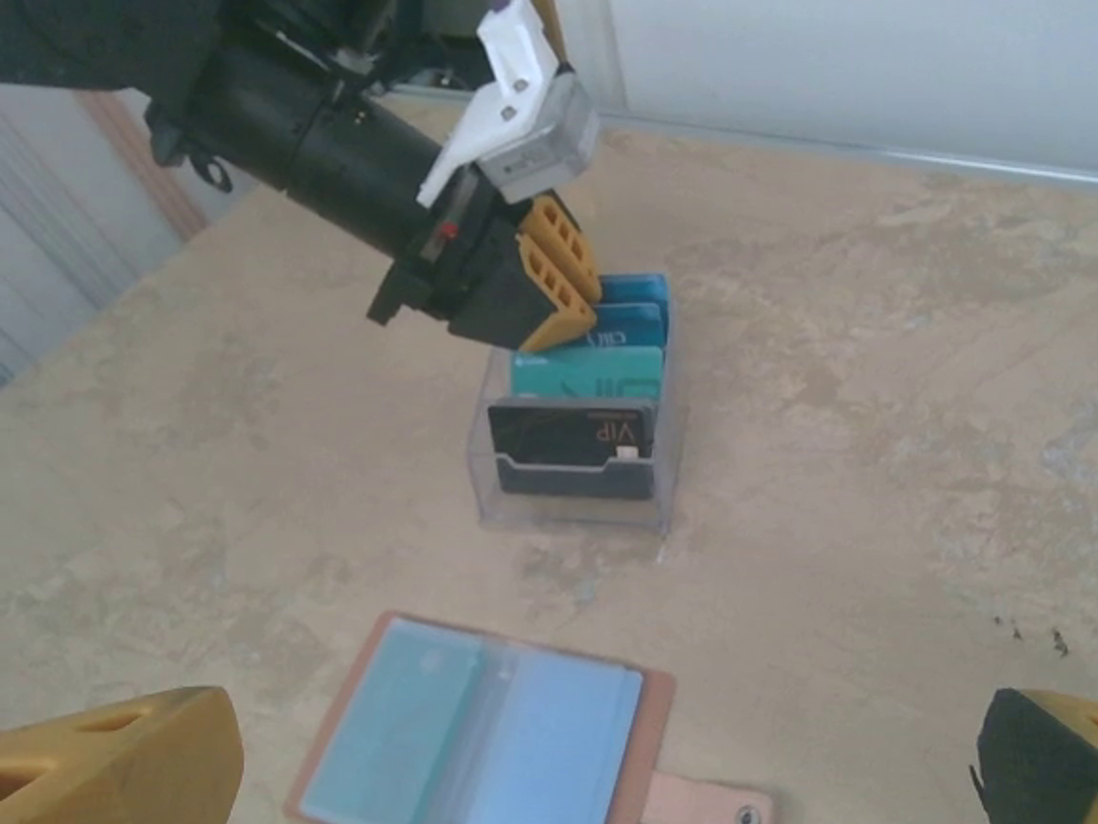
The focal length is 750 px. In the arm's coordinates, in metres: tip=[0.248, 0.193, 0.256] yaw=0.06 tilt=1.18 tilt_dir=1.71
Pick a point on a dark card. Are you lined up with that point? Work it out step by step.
Dark card: pixel (572, 435)
Going straight down, the gripper lands: below the picture
Error right in the picture ≈ -0.058 m
Error up in the picture ≈ 0.228 m
Picture right, in the arm's axes = (cos(yaw), sin(yaw)) = (cos(0.06), sin(0.06)) = (0.998, 0.060)
Picture up, in the arm's axes = (-sin(yaw), cos(yaw)) = (-0.060, 0.998)
Move = error right × picture right + error up × picture up = -0.058 × (0.998, 0.060) + 0.228 × (-0.060, 0.998) = (-0.072, 0.224) m
Goal = tip + move = (0.248, 0.193) + (-0.072, 0.224) = (0.176, 0.417) m
Distance to move = √((-0.072)² + 0.224²) = 0.235 m
Lined up (within 0.02 m)? 0.235 ≥ 0.02, so no
